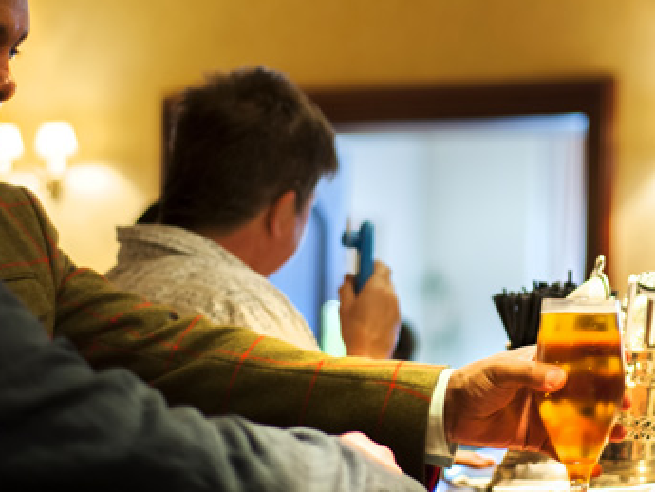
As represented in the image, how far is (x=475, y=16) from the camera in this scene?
285 inches

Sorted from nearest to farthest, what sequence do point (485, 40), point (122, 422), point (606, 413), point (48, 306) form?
point (122, 422), point (606, 413), point (48, 306), point (485, 40)

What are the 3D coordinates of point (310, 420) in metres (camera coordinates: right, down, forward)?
(-0.02, 0.17, 1.62)

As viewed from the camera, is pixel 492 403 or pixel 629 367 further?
pixel 629 367

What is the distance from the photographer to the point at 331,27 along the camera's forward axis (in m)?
7.55

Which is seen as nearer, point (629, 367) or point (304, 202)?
point (629, 367)

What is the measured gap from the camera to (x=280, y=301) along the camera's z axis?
101 inches

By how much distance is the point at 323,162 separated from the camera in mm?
2796

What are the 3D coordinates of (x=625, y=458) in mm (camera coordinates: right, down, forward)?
(356, 254, 1919)

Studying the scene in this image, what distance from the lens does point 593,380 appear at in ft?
4.97

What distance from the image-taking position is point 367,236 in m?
2.87

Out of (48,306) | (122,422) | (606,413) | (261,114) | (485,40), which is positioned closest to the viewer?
(122,422)

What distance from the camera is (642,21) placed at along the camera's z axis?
6.93 m

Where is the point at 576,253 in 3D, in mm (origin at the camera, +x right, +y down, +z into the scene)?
(1639, 52, 10589)

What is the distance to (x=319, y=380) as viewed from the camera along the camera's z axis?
5.34 feet

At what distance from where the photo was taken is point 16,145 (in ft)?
26.9

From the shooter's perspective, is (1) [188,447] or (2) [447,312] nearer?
(1) [188,447]

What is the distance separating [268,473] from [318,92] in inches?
255

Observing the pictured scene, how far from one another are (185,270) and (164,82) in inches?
220

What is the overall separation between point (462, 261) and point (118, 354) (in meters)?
10.4

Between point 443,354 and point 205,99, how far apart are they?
903cm

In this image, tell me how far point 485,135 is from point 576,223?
119 centimetres
